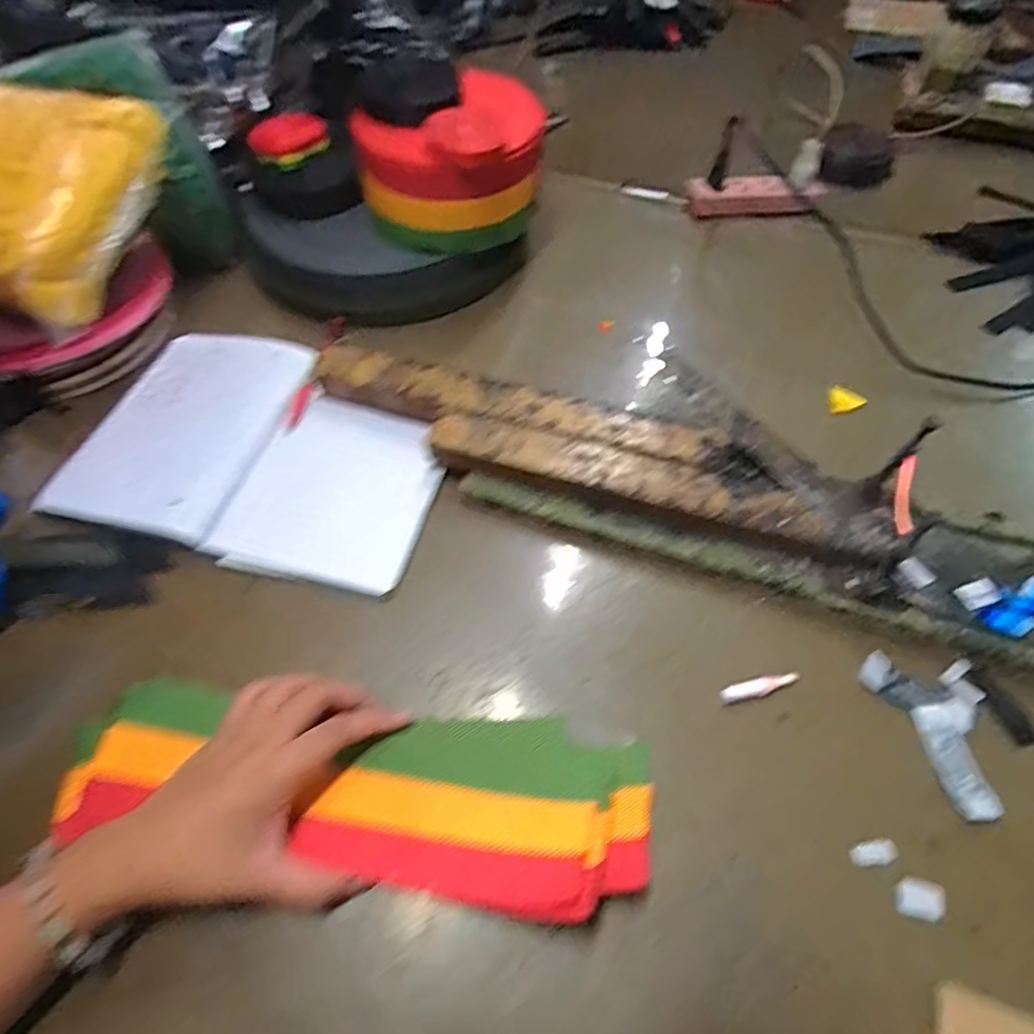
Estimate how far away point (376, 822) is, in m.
0.331
